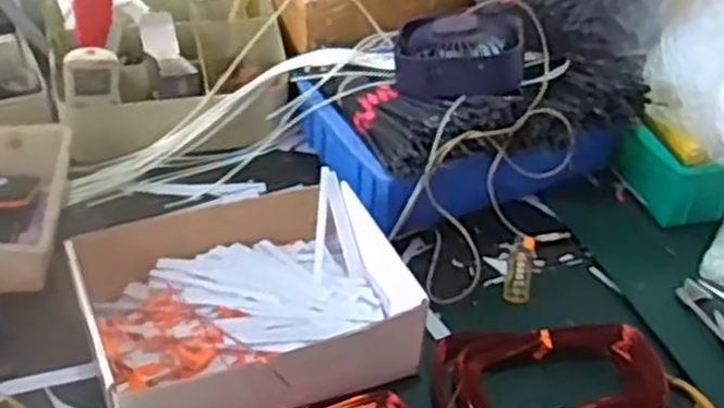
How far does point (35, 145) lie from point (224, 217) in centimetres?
20.9

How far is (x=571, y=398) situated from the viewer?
67.8cm

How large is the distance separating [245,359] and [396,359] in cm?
11.6

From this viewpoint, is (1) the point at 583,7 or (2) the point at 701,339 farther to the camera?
(1) the point at 583,7

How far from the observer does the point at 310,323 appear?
68.6 cm

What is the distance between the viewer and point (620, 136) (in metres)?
0.89

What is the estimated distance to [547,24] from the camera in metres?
0.86

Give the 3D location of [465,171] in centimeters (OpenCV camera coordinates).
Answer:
(9.5, -2.9, 77.8)

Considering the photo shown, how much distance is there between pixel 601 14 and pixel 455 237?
0.27 metres

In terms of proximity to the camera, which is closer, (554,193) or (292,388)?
(292,388)

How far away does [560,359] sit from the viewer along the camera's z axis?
2.323ft

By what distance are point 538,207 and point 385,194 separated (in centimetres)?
18.6

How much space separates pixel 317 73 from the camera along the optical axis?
2.840ft

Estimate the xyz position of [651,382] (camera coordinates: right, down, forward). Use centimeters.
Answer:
(23.5, 14.5, 67.4)

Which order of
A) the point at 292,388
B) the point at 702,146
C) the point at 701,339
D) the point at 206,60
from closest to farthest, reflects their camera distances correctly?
1. the point at 292,388
2. the point at 701,339
3. the point at 702,146
4. the point at 206,60

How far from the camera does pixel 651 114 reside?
34.22 inches

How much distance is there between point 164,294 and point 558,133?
372mm

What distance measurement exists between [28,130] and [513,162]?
0.45 meters

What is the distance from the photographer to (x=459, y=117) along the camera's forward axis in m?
0.78

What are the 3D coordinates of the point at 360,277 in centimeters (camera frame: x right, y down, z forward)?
(-0.1, 6.5, 74.2)

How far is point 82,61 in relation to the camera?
78.4 centimetres

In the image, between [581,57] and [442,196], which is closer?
[442,196]

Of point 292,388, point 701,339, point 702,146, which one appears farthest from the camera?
point 702,146
